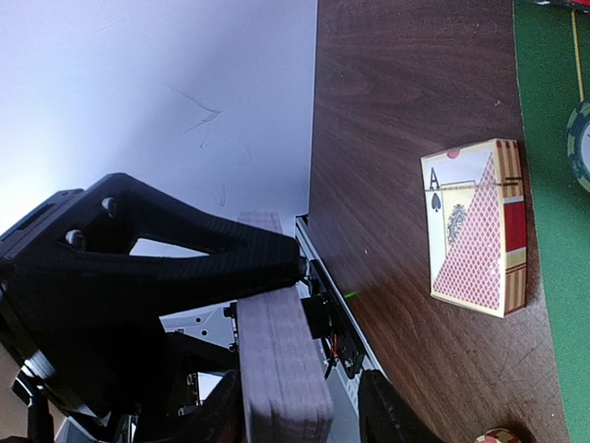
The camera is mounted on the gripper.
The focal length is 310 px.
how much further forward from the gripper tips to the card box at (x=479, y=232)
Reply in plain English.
Counting only the direction the gripper points, the card box at (x=479, y=232) is ahead of the jaw tips by 3 in.

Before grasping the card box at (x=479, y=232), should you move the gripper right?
yes

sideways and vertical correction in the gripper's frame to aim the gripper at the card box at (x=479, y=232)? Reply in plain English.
In the gripper frame, pointing the fingers straight at the card box at (x=479, y=232) calls for a shift of 4 in right and 1 in up.

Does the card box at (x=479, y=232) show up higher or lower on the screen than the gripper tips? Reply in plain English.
The card box at (x=479, y=232) is higher in the photo.

